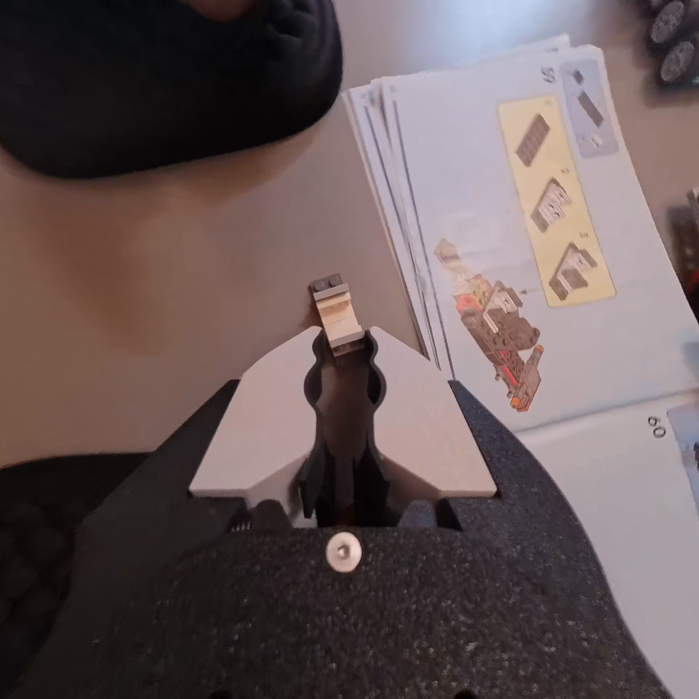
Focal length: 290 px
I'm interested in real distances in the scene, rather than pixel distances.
What is the distance between pixel (x=284, y=477) and pixel (x=284, y=560), measured point to point? Reply in plain English.

Best guess: 0.019 m.

distance camera pixel (x=284, y=477)
Reply in plain English.

Roughly 0.067 m.

Can you tell if pixel (x=270, y=268) is more than 0.35 m away from the camera?

no

Please identify which of pixel (x=212, y=492) and pixel (x=457, y=263) is nearest the camera. Reply in plain English.

Should be pixel (x=212, y=492).

How far away from the viewer does pixel (x=563, y=220) sit? Reply in plain English.

I'd say 0.153 m.

Is the separation between pixel (x=284, y=560) and the camera under 0.077 m?

yes

If I drew a straight line from pixel (x=563, y=220) to pixel (x=457, y=263), how long would it be? Reply in plain English.

Somewhere around 0.061 m.

What's the camera depth reading for pixel (x=492, y=468)? Reply in plain English.

About 0.069 m from the camera.

